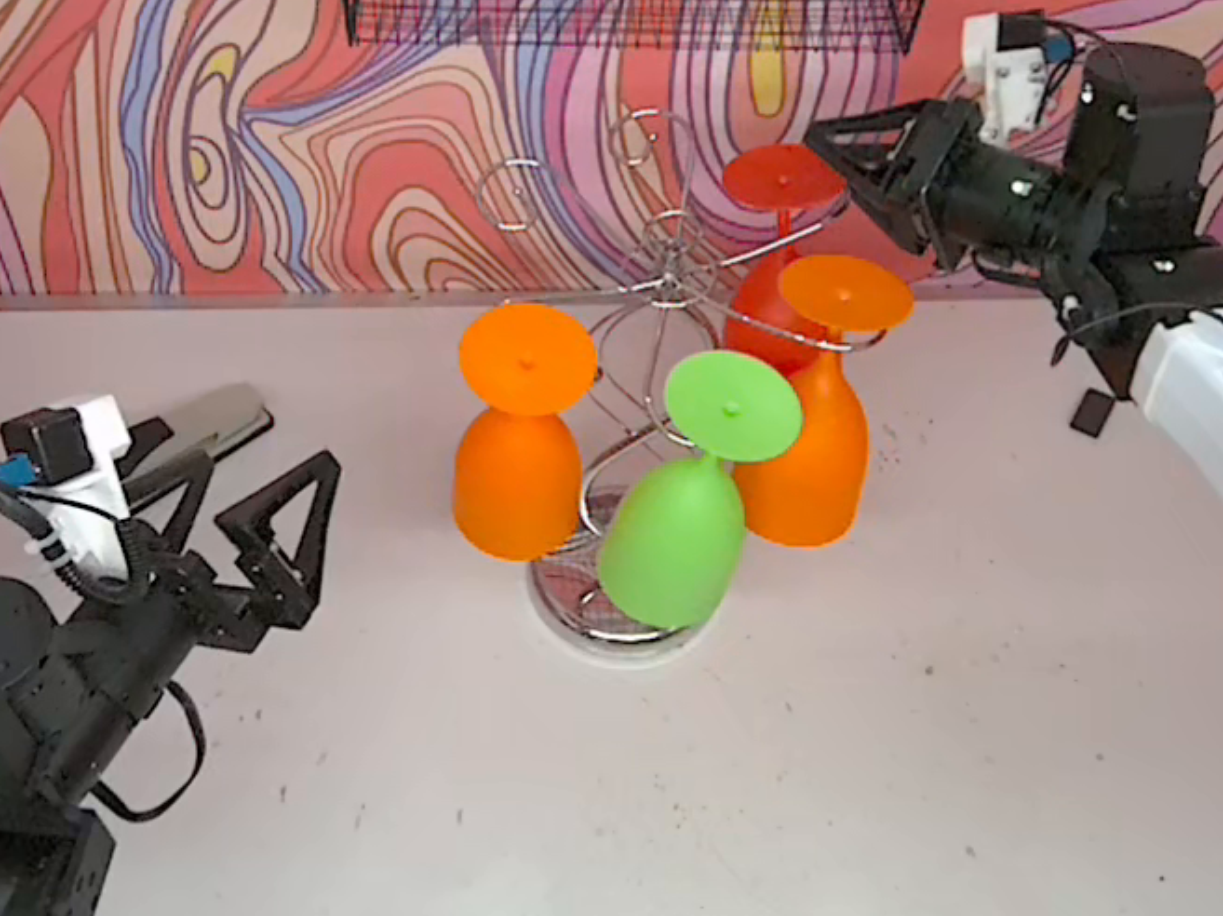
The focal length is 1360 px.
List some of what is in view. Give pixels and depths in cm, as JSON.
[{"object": "chrome wire glass rack", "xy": [631, 179], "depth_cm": 119.9}]
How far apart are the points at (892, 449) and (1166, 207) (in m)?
0.457
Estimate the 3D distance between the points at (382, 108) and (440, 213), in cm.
12.0
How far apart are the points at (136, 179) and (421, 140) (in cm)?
25.0
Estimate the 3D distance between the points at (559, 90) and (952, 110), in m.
0.438
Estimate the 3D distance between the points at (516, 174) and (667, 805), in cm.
55.7
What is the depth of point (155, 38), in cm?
108.4
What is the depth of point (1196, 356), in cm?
63.1
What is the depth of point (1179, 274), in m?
0.668
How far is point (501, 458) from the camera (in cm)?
82.8
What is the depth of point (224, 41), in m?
1.085
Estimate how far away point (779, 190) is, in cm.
84.4
